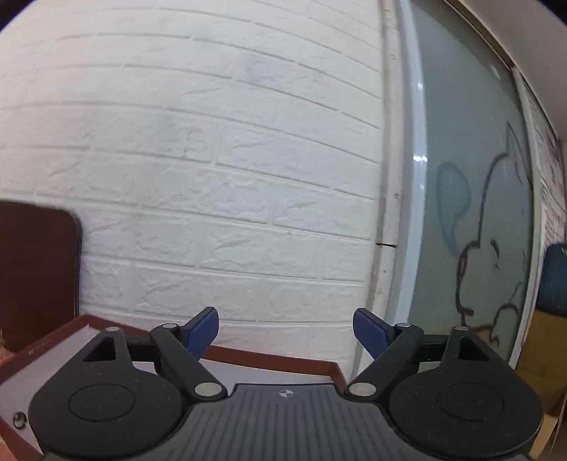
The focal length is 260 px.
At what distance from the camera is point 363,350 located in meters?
0.454

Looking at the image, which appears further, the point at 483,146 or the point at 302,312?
the point at 483,146

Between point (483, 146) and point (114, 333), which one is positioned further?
point (483, 146)

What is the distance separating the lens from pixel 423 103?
0.447 m

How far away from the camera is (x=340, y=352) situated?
448 mm

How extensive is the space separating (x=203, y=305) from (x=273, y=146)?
0.851ft

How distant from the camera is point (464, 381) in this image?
5.0 centimetres

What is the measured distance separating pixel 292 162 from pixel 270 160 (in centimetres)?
3.6

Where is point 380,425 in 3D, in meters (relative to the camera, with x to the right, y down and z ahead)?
(0.019, 0.037, 0.043)

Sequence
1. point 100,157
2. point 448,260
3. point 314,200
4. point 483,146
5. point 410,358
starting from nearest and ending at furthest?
point 410,358 < point 100,157 < point 314,200 < point 448,260 < point 483,146

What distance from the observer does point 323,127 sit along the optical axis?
16.19 inches

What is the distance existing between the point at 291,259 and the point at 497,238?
674 mm

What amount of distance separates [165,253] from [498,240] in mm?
866

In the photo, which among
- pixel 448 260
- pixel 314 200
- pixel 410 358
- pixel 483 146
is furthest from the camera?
pixel 483 146

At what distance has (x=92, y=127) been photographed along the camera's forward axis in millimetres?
279

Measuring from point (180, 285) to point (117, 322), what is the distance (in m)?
0.115

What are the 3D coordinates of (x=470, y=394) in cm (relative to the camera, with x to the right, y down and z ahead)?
(4.5, 3.6, 4.5)

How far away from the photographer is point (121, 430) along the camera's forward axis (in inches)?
1.40

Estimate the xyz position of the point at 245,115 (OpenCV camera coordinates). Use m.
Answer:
(-0.065, -0.203, 0.364)

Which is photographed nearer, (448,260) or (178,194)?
(178,194)

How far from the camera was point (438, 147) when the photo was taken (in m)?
0.488

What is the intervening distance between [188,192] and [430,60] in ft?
2.253

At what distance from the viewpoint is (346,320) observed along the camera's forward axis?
447 millimetres
